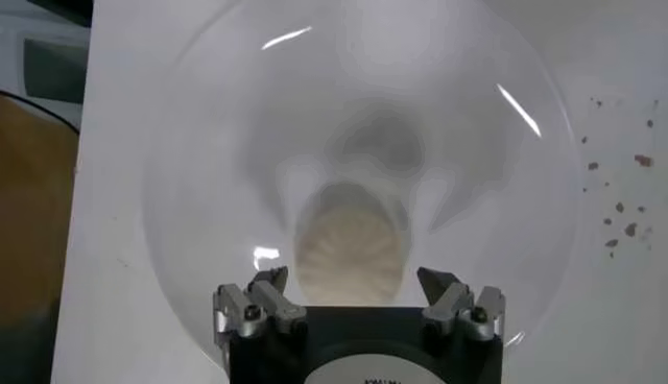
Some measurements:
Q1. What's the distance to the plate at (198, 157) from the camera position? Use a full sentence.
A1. The distance from the camera to the plate at (198, 157) comes out to 24.9 centimetres.

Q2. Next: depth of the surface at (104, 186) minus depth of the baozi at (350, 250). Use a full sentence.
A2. Measured from the camera, the surface at (104, 186) sits behind the baozi at (350, 250) by 4.1 centimetres.

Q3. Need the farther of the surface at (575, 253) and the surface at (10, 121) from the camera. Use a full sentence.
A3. Of the surface at (575, 253) and the surface at (10, 121), the one with the larger depth is the surface at (10, 121).

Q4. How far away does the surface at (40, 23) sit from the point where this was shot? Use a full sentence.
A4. As far as I can tell, the surface at (40, 23) is 73.6 centimetres from the camera.

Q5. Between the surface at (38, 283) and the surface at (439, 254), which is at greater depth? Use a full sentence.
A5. Checking the surface at (38, 283) against the surface at (439, 254), the farther from the camera turns out to be the surface at (38, 283).

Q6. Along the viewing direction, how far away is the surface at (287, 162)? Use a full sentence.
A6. In this image, the depth of the surface at (287, 162) is roughly 26.0 centimetres.

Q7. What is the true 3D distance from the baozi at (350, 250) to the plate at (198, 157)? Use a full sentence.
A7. The distance separating the baozi at (350, 250) and the plate at (198, 157) is roughly 13.0 centimetres.

